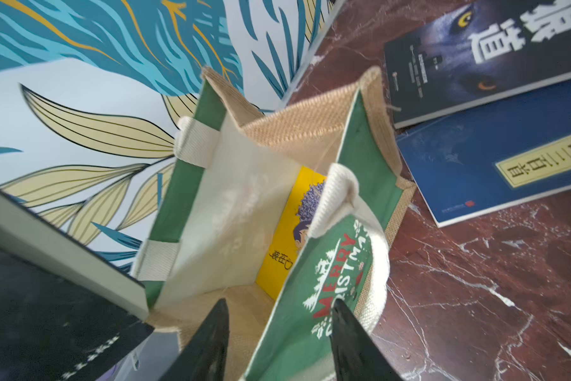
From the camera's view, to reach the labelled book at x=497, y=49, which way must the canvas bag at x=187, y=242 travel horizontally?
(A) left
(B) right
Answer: B
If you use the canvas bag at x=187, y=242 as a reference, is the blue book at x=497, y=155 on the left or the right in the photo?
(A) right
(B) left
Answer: A
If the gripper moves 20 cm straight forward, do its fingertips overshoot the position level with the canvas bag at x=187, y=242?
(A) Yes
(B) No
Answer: A
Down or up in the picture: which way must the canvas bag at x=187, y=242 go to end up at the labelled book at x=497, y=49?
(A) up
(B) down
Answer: A
